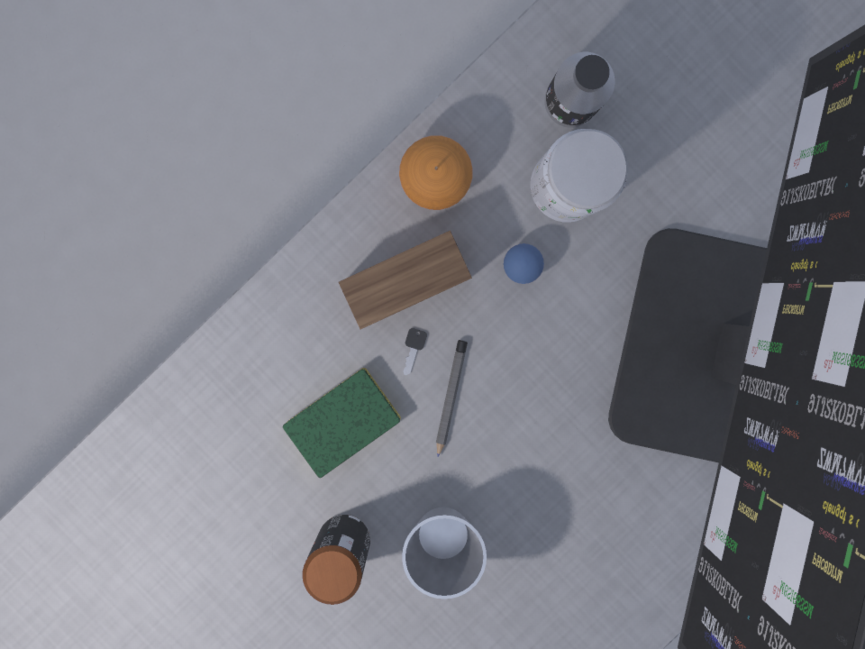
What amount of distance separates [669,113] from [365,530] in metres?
0.515

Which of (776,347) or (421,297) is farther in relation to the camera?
(421,297)

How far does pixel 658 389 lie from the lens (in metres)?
1.029

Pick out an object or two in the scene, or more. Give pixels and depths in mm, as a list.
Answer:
- monitor (786, 389): 787 mm
- sponge (341, 423): 1016 mm

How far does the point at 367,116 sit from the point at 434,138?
0.834 meters

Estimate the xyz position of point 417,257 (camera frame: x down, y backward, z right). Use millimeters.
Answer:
(-64, -974, -14)

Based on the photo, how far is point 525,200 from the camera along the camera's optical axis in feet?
3.388

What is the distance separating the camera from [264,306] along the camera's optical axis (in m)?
1.036

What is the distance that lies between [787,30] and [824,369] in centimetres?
45.3

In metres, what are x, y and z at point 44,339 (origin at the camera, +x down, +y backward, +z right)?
(0.026, -1.798, -0.677)

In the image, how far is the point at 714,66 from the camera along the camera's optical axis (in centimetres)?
102.8

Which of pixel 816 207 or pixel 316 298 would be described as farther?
pixel 316 298

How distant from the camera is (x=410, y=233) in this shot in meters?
1.034

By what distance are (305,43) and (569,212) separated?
1.004 metres

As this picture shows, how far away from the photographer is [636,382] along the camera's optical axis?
102.9cm

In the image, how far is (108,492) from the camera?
3.420ft

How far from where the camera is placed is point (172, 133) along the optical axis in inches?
70.33

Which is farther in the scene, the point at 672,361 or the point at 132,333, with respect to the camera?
the point at 132,333
